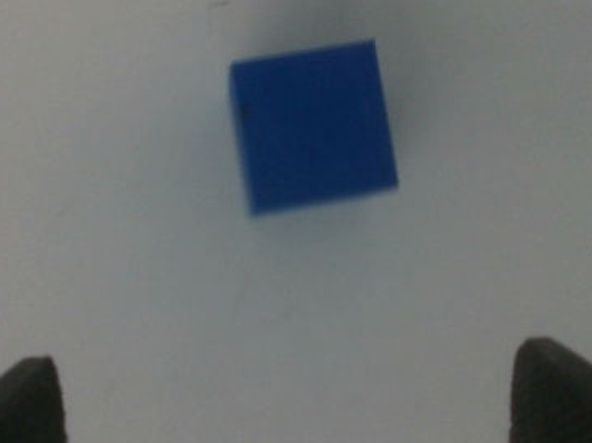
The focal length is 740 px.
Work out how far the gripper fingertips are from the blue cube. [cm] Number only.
15.7
